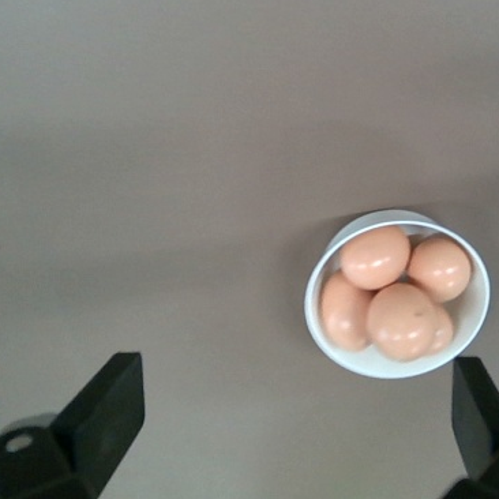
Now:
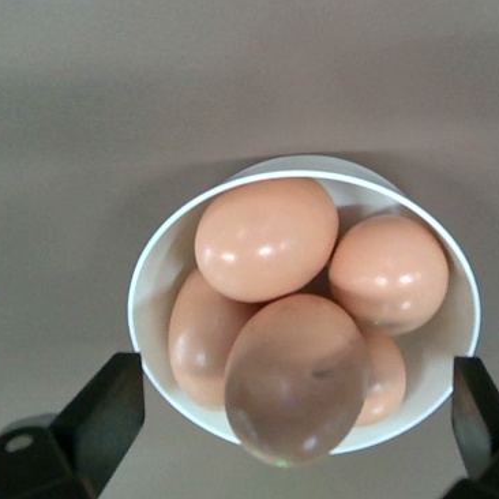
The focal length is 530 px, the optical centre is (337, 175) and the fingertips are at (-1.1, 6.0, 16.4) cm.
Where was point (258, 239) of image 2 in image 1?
[374, 257]
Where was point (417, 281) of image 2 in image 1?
[455, 271]
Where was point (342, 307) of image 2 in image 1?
[418, 287]
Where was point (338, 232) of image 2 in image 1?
[411, 250]
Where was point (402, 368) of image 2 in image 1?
[450, 324]
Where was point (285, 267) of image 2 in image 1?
[387, 270]
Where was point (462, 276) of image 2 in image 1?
[478, 268]
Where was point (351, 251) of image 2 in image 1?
[418, 259]
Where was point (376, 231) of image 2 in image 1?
[430, 246]
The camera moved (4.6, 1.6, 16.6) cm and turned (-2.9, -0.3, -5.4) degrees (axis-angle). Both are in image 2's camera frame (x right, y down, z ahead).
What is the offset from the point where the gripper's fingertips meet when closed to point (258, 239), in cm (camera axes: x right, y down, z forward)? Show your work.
Same point in image 1: (374, 257)
Lens distortion: small
Corrected for the turn = (374, 257) rotated by (2.9, 0.3, 5.4) degrees = (370, 233)
Disparity in x = 370 - 258 = 112 px
Pixels from centre = 370 - 337 = 33 px
Depth = (focal length * move right - pixels from centre * move ahead) / disparity = (530 * 4.6 - 33 * 16.6) / 112 = (2438 - 547.8) / 112 = 1890.2 / 112 = 16.9 cm
Right of the camera = (x - centre x) * depth / focal length = (258 - 337) * 16.9 / 530 = -2.5 cm
Down from the camera = (y - centre y) * depth / focal length = (239 - 175) * 16.9 / 530 = 2.0 cm
Offset = (right, down, depth) - fingertips = (-2.5, 2.0, 16.9) - (-1.1, 6.0, 16.4) = (-1.4, -4.0, 0.5) cm
Between the fingers? no
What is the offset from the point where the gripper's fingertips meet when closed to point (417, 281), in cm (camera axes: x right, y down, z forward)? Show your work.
Same point in image 1: (455, 271)
Lens distortion: small
Corrected for the turn = (455, 271) rotated by (2.9, 0.3, 5.4) degrees = (449, 254)
Disparity in x = 449 - 417 = 32 px
Pixels from centre = 449 - 337 = 112 px
Depth = (focal length * move right - pixels from centre * move ahead) / disparity = (530 * 4.6 - 112 * 16.6) / 32 = (2438 - 1859.2) / 32 = 578.8 / 32 = 18.1 cm
Right of the camera = (x - centre x) * depth / focal length = (417 - 337) * 18.1 / 530 = 2.7 cm
Down from the camera = (y - centre y) * depth / focal length = (281 - 175) * 18.1 / 530 = 3.6 cm
Offset = (right, down, depth) - fingertips = (2.7, 3.6, 18.1) - (-1.1, 6.0, 16.4) = (3.8, -2.4, 1.7) cm
Between the fingers? no
